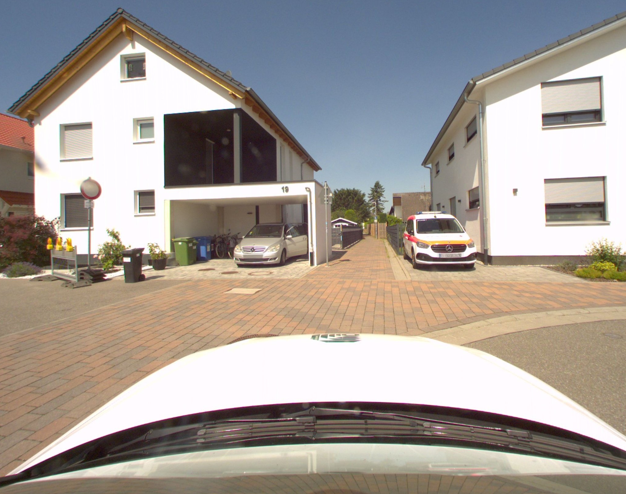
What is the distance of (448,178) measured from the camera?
49.1 ft

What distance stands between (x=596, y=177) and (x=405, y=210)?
47.7 m

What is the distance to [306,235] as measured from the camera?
1210 centimetres

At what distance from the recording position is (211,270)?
33.5 ft

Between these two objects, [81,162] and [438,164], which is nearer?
[81,162]

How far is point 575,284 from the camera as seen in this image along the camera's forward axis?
6.24 m

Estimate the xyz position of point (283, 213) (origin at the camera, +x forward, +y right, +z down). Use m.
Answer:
(16.93, -1.62, -1.92)

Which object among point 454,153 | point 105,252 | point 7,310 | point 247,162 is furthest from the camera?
point 247,162

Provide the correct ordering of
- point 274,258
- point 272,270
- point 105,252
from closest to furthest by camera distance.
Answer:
1. point 272,270
2. point 274,258
3. point 105,252

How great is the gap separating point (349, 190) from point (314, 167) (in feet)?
78.6

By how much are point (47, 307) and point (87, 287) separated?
85.2 inches

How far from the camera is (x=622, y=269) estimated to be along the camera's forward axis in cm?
677

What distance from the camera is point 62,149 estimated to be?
12.8 meters

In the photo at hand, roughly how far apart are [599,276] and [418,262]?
4.26 metres

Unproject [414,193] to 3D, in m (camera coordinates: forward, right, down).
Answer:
(58.44, 20.73, -10.85)

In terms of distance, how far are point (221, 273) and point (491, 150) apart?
940 cm

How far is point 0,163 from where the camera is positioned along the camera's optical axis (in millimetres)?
16260

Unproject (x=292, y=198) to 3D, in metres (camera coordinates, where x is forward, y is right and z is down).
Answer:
(12.33, -0.85, -2.00)

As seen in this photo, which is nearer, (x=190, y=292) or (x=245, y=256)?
(x=190, y=292)

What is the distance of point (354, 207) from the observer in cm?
4206

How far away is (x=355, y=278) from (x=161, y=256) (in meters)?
7.20

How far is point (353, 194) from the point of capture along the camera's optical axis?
46.5 metres

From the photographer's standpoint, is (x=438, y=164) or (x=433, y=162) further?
(x=433, y=162)
